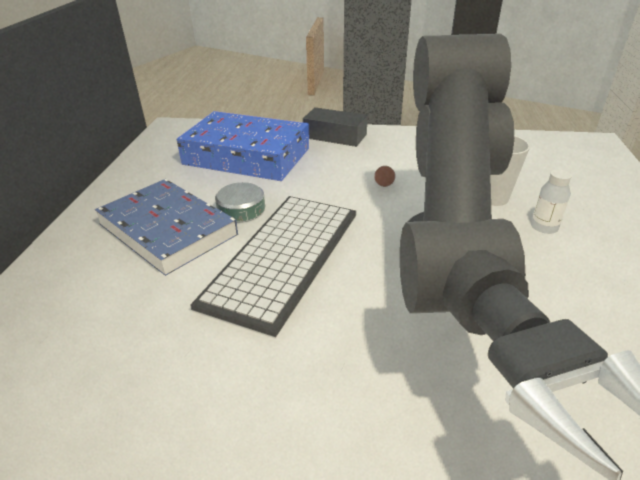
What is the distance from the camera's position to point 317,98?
3.43 meters

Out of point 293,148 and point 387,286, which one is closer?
point 387,286

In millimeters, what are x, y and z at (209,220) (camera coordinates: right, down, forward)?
(-179, -32, 784)

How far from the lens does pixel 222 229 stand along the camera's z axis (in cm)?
77.4

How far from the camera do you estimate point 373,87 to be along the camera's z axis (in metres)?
2.85

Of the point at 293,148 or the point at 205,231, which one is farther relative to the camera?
the point at 293,148

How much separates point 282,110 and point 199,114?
0.55 m

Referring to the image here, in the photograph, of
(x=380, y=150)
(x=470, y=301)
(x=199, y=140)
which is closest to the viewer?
(x=470, y=301)

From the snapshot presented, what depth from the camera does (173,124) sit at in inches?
46.18

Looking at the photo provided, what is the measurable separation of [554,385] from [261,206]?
1.887 ft

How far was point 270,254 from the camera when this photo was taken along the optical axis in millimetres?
732

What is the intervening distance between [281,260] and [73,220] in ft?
1.31

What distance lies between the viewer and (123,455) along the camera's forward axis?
0.50 m

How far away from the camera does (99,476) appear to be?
48.0 centimetres

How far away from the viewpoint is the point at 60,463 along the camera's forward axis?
492 mm

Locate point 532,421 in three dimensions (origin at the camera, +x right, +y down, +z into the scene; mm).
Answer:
(149, 128, 341)

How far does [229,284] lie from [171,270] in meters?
0.11

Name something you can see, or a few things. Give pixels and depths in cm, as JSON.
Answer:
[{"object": "ball", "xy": [384, 176], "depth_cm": 89.2}, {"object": "keyboard", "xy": [275, 266], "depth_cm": 70.9}]
